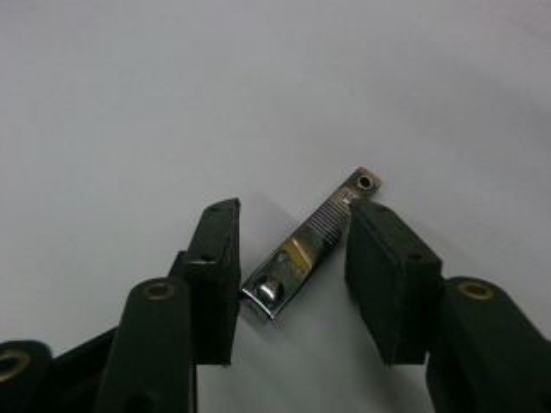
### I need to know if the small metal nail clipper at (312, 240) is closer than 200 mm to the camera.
Yes.

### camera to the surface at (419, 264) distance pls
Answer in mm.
67 mm.

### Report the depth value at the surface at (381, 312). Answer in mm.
77 mm.

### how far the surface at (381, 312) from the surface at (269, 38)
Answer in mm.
120 mm.

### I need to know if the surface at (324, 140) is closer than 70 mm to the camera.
No.

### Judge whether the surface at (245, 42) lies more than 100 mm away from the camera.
Yes.

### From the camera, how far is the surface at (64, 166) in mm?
130 mm.

